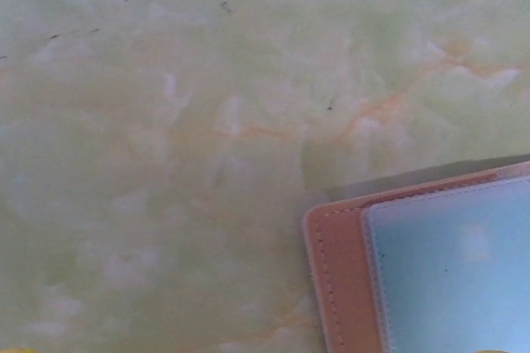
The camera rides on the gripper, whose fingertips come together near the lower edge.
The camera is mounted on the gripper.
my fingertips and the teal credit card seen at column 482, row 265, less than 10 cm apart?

Yep

